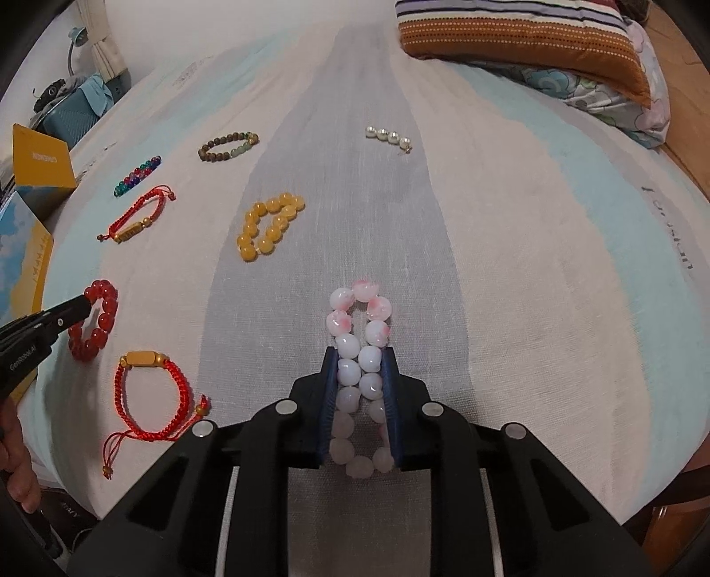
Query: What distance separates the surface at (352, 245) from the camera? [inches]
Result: 6.5 inches
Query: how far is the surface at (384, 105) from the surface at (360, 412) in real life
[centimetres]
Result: 33.0 centimetres
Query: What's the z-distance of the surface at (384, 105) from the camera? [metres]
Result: 0.283 metres
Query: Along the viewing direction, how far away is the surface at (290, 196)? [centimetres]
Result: 18.4 centimetres
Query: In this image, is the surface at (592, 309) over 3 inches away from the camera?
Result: yes
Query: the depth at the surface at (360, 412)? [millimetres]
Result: 117 millimetres
